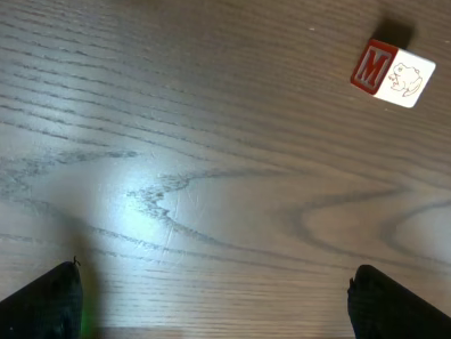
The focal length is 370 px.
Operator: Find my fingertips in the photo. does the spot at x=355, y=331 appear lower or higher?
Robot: lower
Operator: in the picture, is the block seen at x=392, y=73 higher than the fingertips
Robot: yes
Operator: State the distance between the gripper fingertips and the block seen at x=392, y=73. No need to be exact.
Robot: 175 mm
